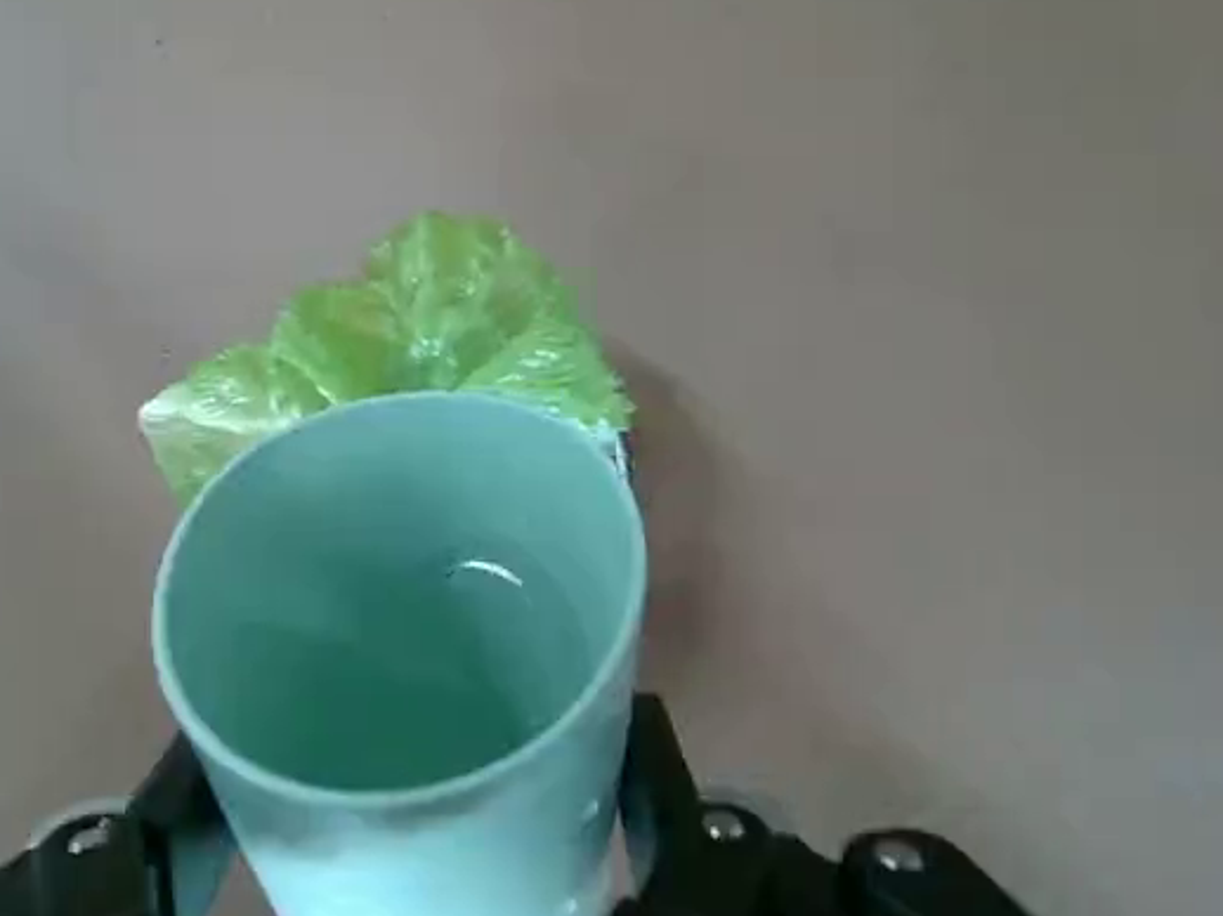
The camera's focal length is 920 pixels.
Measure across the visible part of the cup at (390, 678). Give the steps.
Real size ≈ 6.0 cm
Edge pixels: (159, 678), (631, 678)
Apparent size = 631 − 159 = 472 px
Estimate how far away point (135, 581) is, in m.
0.38
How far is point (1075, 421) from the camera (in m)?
0.27
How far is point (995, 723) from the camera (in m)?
0.25
